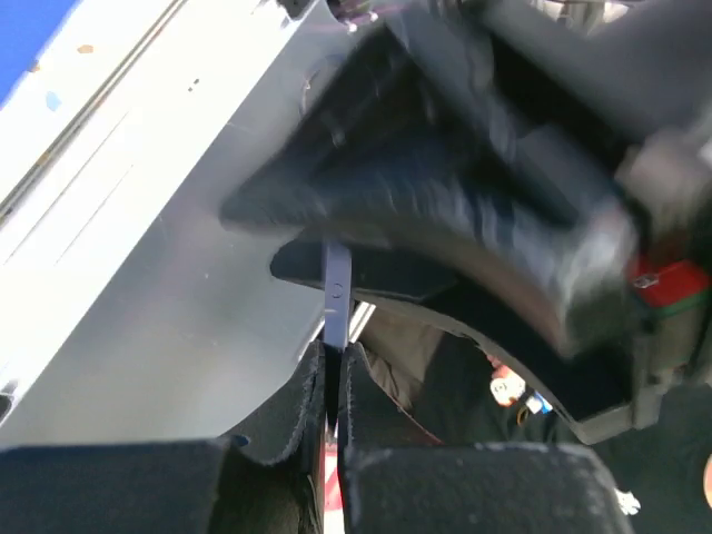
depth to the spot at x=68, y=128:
31 cm
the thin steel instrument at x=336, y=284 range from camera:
13 cm
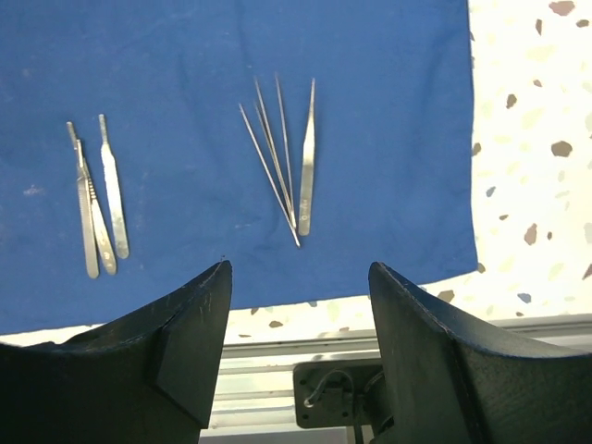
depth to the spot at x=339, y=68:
30 cm
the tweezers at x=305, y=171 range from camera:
31 cm
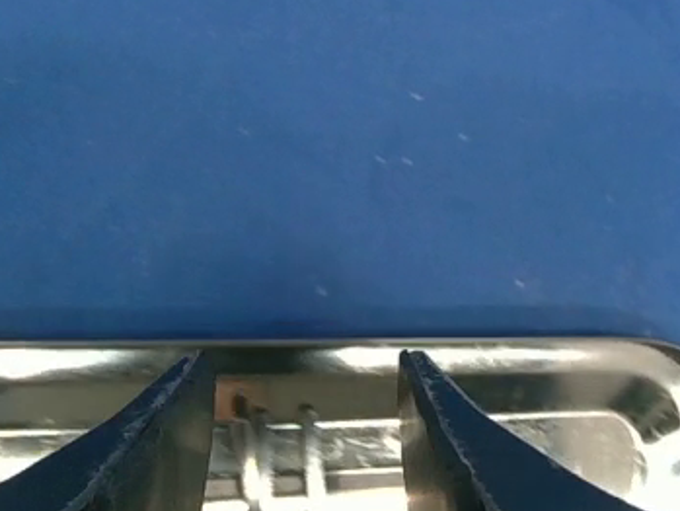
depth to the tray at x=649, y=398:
19 cm
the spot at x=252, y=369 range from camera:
17 cm
